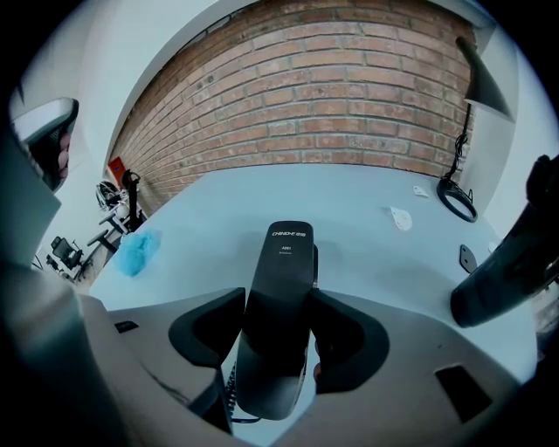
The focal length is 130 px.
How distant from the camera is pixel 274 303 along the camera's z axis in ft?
0.314

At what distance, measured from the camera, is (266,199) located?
342 mm

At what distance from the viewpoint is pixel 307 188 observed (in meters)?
0.354

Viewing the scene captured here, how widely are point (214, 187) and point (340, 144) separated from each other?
1.637 ft

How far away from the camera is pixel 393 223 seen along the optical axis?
8.34 inches

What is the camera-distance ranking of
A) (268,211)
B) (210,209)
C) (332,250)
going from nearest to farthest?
(332,250) → (268,211) → (210,209)

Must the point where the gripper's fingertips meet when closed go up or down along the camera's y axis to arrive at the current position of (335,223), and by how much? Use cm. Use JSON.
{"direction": "up", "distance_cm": 5.1}

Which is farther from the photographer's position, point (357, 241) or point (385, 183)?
point (385, 183)

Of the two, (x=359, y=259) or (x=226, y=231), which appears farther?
(x=226, y=231)

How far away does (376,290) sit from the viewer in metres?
0.139

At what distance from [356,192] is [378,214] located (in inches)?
3.59

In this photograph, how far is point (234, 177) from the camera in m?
0.516

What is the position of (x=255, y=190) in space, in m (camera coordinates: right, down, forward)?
(-0.074, -0.097, 0.390)

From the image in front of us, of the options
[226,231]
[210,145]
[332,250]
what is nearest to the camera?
[332,250]

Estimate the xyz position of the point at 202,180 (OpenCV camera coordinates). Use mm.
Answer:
(-386, -211, 586)

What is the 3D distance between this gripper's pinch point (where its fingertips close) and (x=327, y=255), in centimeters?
11.8

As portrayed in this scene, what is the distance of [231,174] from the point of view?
1.838 ft

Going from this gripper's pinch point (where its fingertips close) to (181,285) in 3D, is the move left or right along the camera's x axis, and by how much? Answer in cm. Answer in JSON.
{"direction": "left", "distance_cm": 16.4}

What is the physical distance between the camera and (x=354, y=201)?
0.922 ft

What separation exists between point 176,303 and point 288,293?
0.260ft

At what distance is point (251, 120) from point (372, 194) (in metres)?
0.508

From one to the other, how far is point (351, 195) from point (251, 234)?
10.00 inches

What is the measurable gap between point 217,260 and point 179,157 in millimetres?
871

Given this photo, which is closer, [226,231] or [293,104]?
[226,231]

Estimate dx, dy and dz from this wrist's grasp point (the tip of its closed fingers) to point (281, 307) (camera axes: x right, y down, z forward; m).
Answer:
(0.008, 0.014, -0.012)

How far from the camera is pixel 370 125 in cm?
33.3

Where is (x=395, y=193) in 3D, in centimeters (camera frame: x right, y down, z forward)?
(30.5, -7.8, 28.2)
